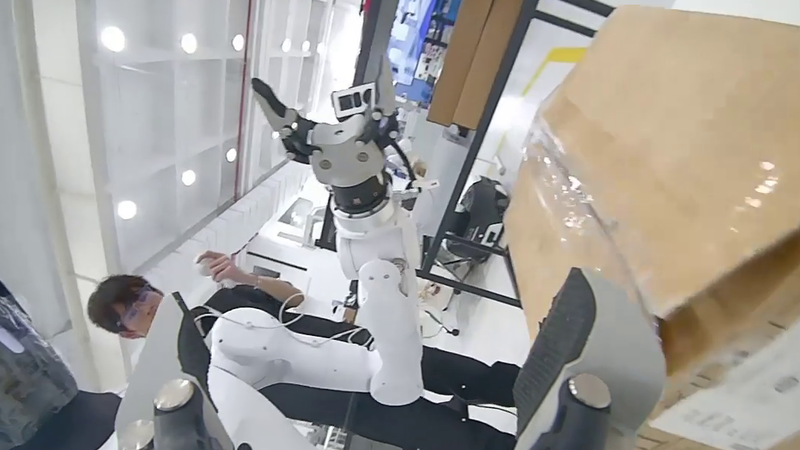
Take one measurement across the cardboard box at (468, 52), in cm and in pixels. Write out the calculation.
Actual size ≈ 12.9 cm
Endpoints: (448, 46), (500, 62)
Size in pixels = √((500 - 448)² + (62 - 46)²) = 54 px
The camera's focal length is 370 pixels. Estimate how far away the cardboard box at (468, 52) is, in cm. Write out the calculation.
Distance = focal length × actual size / size in pixels = 370 × 12.9 / 54 = 88.4 cm
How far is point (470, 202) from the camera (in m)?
2.127
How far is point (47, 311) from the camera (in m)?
3.605
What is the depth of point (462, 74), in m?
0.876
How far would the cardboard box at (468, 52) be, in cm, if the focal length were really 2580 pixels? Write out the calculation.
Distance = focal length × actual size / size in pixels = 2580 × 12.9 / 54 = 616.3 cm
